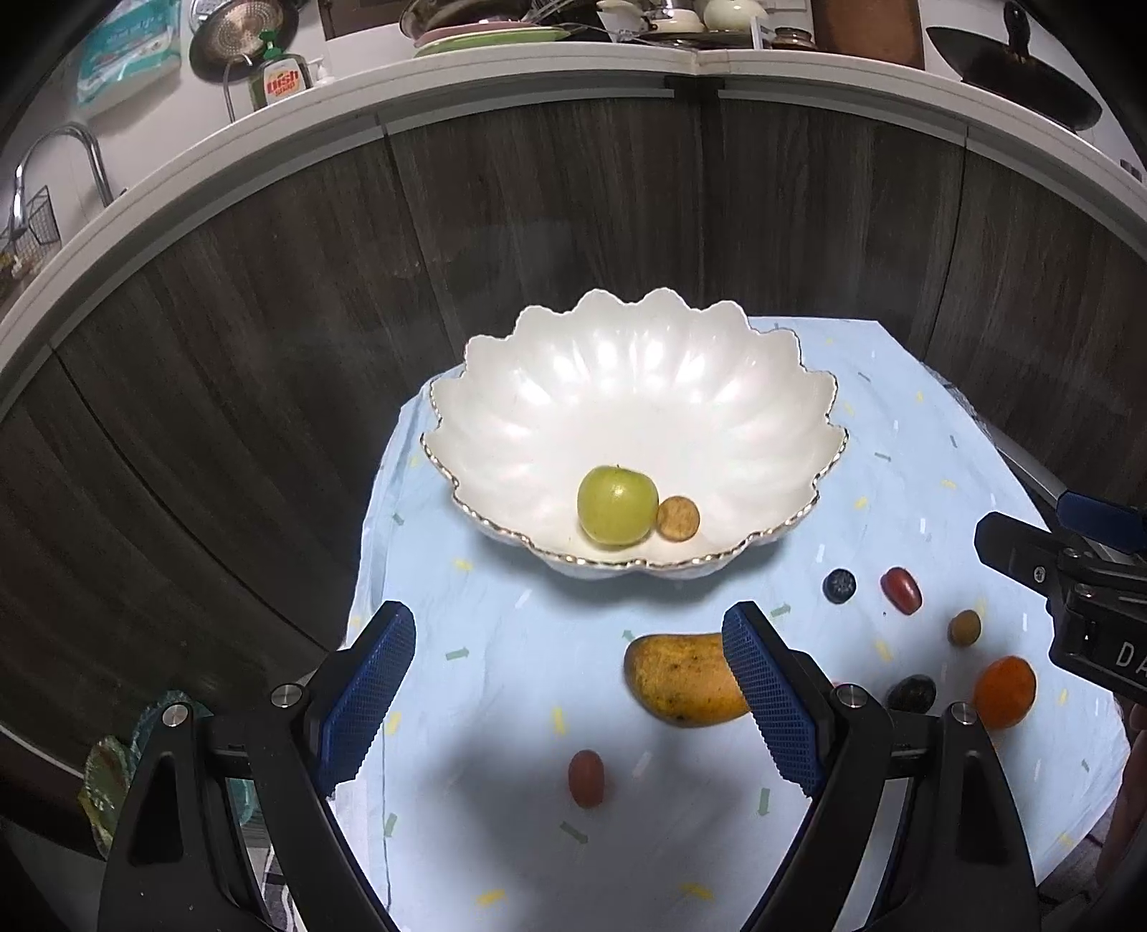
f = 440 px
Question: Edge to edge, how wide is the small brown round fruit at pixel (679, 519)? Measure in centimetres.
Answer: 2.6

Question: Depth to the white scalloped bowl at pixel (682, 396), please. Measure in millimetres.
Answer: 359

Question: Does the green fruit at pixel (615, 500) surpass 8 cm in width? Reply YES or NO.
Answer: NO

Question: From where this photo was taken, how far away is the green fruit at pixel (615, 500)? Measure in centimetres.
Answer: 24.4

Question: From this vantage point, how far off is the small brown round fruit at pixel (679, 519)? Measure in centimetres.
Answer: 25.3

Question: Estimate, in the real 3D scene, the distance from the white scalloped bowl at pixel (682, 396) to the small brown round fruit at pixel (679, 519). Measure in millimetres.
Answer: 147

